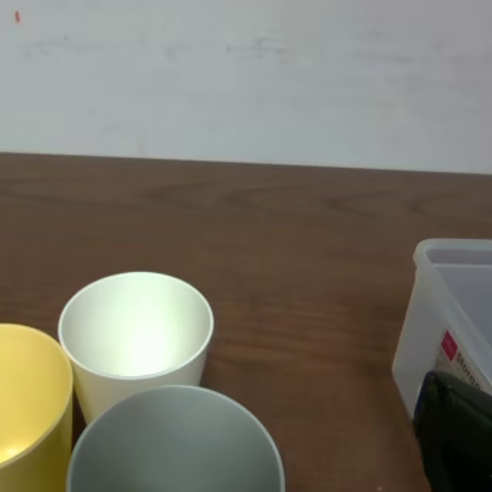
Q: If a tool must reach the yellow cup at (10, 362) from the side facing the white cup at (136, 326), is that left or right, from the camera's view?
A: right
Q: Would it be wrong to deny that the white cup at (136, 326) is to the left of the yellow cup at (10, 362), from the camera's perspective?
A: no
